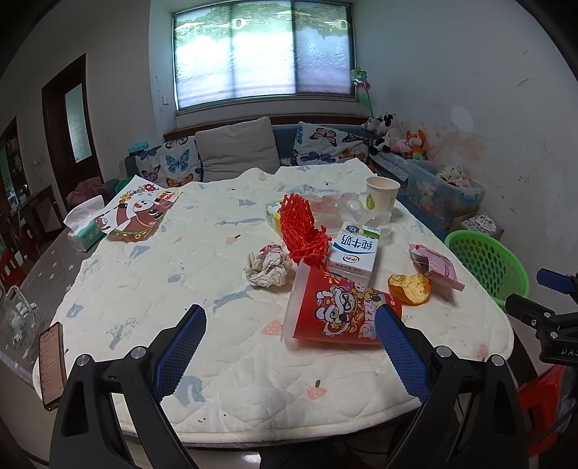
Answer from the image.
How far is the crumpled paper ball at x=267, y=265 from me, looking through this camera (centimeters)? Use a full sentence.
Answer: The picture puts the crumpled paper ball at x=267, y=265 at a depth of 28.4 centimetres.
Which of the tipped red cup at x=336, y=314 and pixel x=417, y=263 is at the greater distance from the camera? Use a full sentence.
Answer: As for the tipped red cup at x=336, y=314 and pixel x=417, y=263, the farther away is pixel x=417, y=263.
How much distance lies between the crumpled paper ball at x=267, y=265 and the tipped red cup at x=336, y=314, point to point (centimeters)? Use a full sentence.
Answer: The crumpled paper ball at x=267, y=265 and the tipped red cup at x=336, y=314 sit about 12.1 centimetres from each other.
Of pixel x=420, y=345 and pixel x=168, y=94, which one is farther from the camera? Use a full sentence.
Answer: Comparing how far pixel x=168, y=94 and pixel x=420, y=345 are from the camera, the farther is pixel x=168, y=94.
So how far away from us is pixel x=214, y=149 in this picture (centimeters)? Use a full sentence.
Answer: The z-distance from the camera to pixel x=214, y=149 is 150.9 centimetres.
